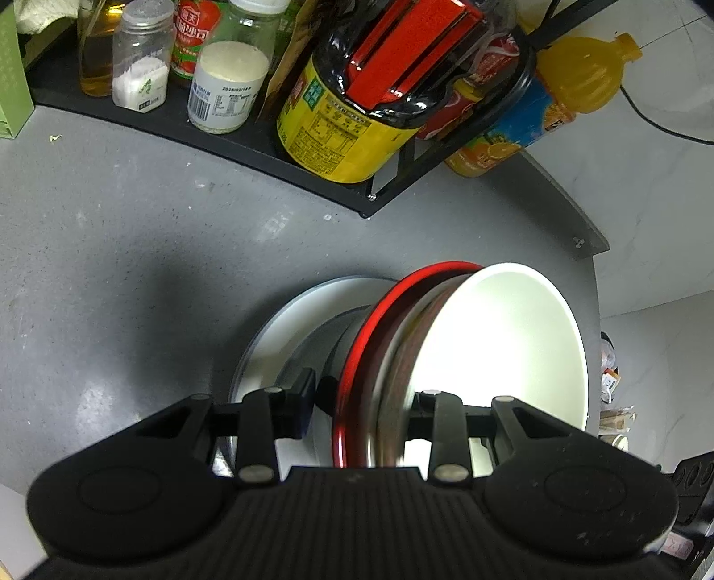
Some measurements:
Let me know the depth of the red-rimmed dark bowl. Measure in centimeters. Roughly is fine. Just the number.
Answer: 13
Q: distance between the yellow-labelled jug seen at (344,130) and the point at (164,83)? Measure in centimeters. Roughly is fine. Just the number.
Answer: 15
The point at (461,328) to the white bowl seen at (500,348), how far? Measure in centimeters. Roughly is fine. Just the number.
Answer: 3
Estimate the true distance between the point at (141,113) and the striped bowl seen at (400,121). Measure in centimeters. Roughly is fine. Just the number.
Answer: no striped bowl in view
